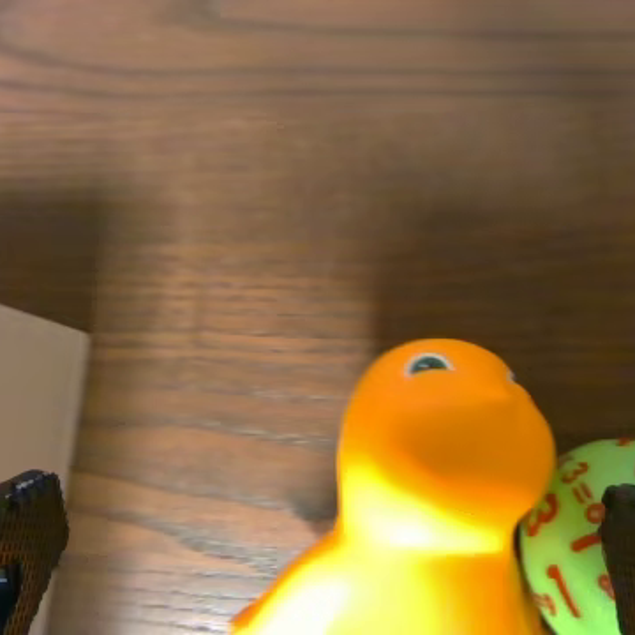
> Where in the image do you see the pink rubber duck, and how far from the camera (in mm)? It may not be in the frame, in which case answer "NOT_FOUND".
NOT_FOUND
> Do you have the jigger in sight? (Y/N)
N.
> Point to an orange duck, then give the depth in mm. It may not be in the frame, in which case answer "NOT_FOUND".
(x=431, y=477), 148 mm
> Locate a green numbered ball and estimate the distance from the camera (mm). It may not be in the frame, in which case answer "NOT_FOUND".
(x=628, y=463), 153 mm
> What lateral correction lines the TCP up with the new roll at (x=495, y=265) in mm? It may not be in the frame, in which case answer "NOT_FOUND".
NOT_FOUND
